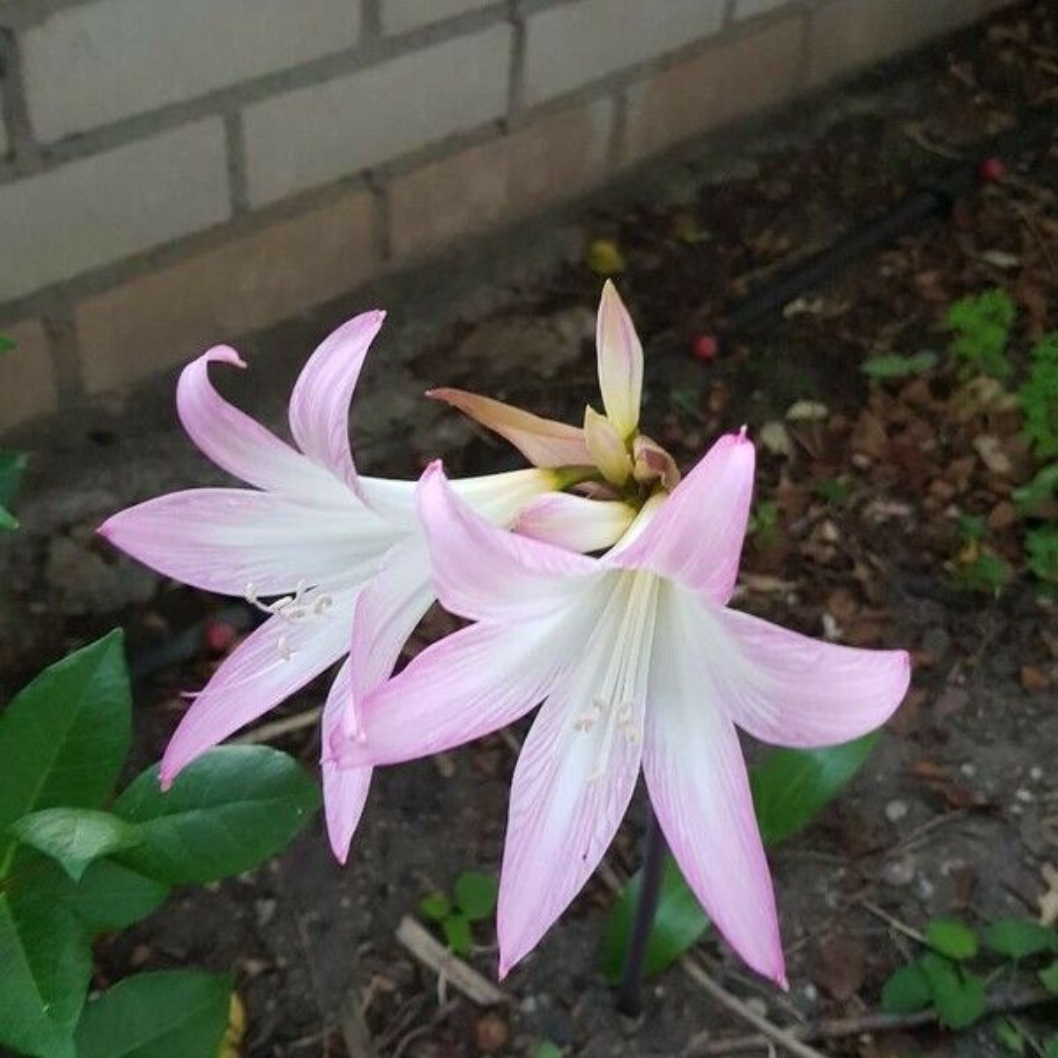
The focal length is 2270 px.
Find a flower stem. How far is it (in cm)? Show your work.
Pixel: (642, 921)
Edges: (628, 1014), (653, 812)
Size in pixels = √((653 - 628)² + (1014 - 812)²) = 204 px
Actual size ≈ 4.9 cm
Depth = focal length × actual size / size in pixels = 2270 × 4.9 / 204 = 54.5 cm
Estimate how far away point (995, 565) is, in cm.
72.1
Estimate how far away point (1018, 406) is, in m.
0.78
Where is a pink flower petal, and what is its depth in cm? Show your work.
Pixel: (707, 792)
Edges: (665, 595), (782, 986)
Size in pixels = √((782 - 665)² + (986 - 595)²) = 408 px
Actual size ≈ 7.2 cm
Depth = focal length × actual size / size in pixels = 2270 × 7.2 / 408 = 40.1 cm
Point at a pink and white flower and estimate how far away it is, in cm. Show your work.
Pixel: (625, 695)
Edges: (439, 595), (852, 737)
Size in pixels = √((852 - 439)² + (737 - 595)²) = 437 px
Actual size ≈ 7.7 cm
Depth = focal length × actual size / size in pixels = 2270 × 7.7 / 437 = 40.0 cm
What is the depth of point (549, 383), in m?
0.78
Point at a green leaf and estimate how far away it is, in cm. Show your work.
Pixel: (778, 822)
Edges: (605, 970), (873, 734)
Size in pixels = √((873 - 605)² + (970 - 734)²) = 357 px
Actual size ≈ 9.1 cm
Depth = focal length × actual size / size in pixels = 2270 × 9.1 / 357 = 57.9 cm
